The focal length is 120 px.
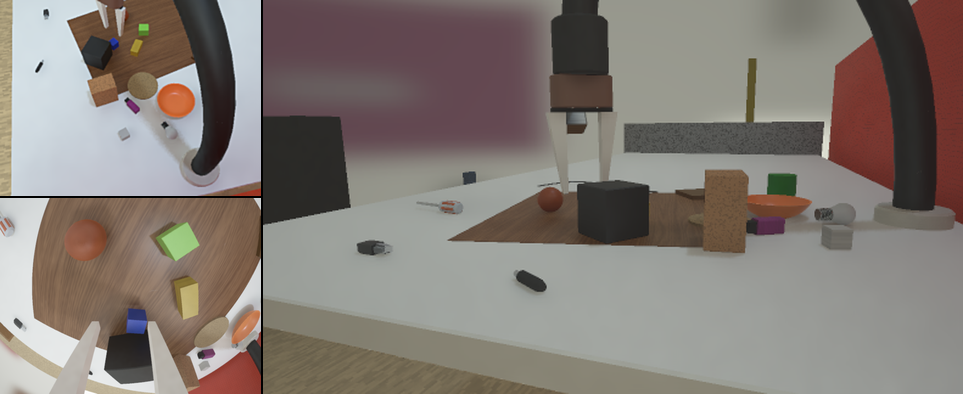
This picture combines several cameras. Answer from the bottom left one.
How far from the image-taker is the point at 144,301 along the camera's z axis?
0.148 metres

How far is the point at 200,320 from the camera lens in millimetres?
167

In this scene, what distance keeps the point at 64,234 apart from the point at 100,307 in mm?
104

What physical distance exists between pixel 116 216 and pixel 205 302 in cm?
16.6

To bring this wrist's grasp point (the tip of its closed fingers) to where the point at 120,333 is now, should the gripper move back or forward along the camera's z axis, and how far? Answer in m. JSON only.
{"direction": "forward", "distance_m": 0.064}

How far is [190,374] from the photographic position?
172mm

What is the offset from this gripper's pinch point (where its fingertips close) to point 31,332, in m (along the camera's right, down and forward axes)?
(-0.226, 0.056, 0.079)

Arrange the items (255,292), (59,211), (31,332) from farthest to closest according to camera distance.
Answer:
1. (31,332)
2. (255,292)
3. (59,211)

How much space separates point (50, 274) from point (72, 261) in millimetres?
40

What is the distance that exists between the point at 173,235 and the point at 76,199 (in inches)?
4.34

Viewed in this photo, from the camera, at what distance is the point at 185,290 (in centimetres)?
11.7

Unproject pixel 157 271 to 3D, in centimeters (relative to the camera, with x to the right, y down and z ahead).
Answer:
(3.2, -2.8, 12.8)

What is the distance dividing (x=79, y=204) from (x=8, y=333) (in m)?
2.632

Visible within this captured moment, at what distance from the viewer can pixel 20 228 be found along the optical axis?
9.1 cm

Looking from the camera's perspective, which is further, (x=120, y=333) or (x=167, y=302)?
(x=120, y=333)

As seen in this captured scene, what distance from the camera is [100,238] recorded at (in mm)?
84

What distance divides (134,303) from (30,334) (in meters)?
0.269

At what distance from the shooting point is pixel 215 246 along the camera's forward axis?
0.110 m

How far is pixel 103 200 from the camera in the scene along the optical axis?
89mm

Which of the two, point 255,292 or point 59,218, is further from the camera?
point 255,292

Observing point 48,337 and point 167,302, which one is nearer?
point 167,302

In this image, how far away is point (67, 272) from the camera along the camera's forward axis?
128mm

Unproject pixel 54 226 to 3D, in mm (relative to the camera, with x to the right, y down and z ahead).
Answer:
(-90, -82, 98)

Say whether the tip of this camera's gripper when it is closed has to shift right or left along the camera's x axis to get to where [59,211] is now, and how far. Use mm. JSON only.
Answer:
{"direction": "left", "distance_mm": 74}

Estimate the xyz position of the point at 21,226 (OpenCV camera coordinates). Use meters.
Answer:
(-0.157, -0.099, 0.090)

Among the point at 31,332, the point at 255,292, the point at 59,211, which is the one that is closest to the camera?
the point at 59,211

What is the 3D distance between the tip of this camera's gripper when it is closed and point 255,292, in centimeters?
28.0
